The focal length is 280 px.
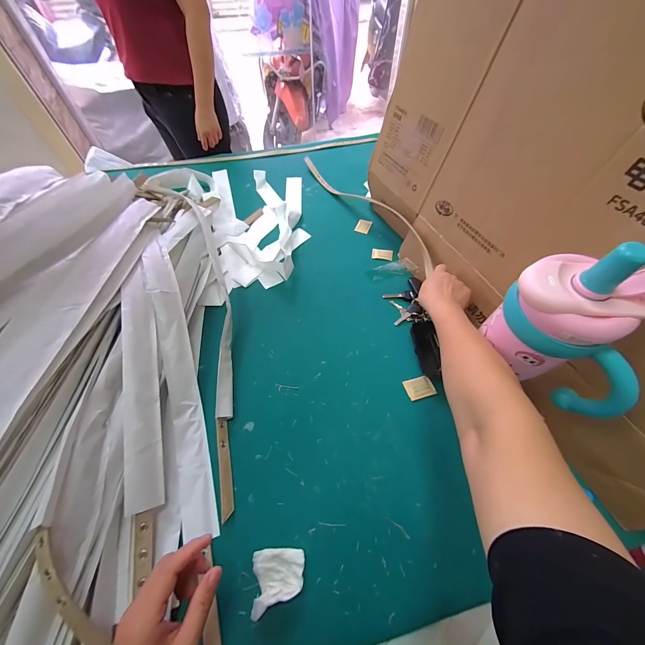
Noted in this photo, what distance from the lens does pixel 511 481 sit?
0.715ft

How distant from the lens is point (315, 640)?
31.3 cm

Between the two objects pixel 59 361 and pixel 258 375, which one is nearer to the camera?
pixel 59 361

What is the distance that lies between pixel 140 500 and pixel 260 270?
46.3 centimetres

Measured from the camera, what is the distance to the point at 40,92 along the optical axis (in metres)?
1.424

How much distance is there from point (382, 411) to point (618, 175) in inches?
16.60

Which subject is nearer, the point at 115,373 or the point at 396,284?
the point at 115,373

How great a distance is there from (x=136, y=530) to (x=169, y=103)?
4.324ft

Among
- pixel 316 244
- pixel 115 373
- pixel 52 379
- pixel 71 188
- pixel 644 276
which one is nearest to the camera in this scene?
pixel 644 276

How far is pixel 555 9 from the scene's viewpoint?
0.337m

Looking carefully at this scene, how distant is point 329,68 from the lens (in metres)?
2.204

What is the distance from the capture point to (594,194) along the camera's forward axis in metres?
0.340

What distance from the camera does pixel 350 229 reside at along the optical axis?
74.1cm

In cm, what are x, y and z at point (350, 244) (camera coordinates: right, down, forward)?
(7.2, -19.9, 70.5)

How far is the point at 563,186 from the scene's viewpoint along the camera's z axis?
1.207 ft

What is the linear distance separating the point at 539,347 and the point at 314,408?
0.321 metres

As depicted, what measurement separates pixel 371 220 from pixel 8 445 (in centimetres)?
77.7

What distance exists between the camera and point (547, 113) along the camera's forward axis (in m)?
0.371

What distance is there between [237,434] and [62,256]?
15.15 inches

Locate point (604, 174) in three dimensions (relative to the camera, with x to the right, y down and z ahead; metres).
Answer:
(0.335, -0.176, 0.330)

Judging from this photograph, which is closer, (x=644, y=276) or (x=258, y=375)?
(x=644, y=276)

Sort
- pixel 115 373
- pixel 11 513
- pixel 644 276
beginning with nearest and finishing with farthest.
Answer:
pixel 644 276 < pixel 11 513 < pixel 115 373

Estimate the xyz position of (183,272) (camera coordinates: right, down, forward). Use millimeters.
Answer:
(-281, -102, 560)
